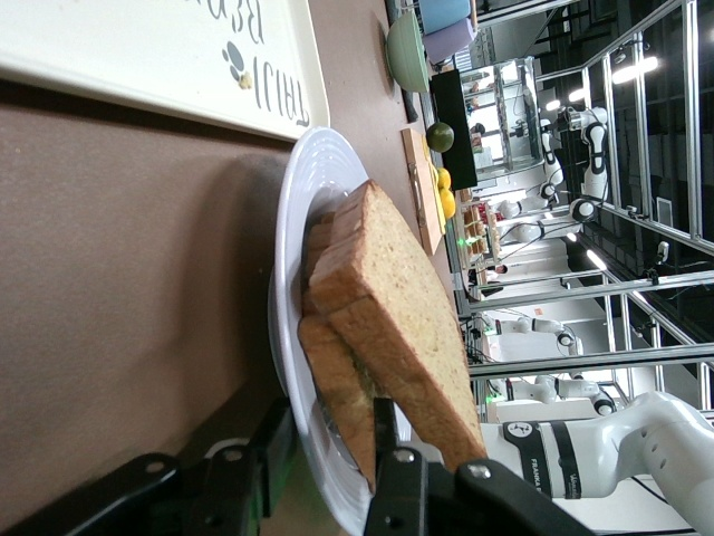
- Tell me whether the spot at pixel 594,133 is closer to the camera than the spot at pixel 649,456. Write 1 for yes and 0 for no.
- 0
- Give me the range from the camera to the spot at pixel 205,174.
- 0.179 metres.
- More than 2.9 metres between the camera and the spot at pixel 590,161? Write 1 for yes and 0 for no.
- 0
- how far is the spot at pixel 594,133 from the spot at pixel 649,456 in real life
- 1.999 metres.
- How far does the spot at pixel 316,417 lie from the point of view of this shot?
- 0.162 metres.
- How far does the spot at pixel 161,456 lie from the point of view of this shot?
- 0.113 metres.
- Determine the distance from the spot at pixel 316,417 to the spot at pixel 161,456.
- 0.061 metres.
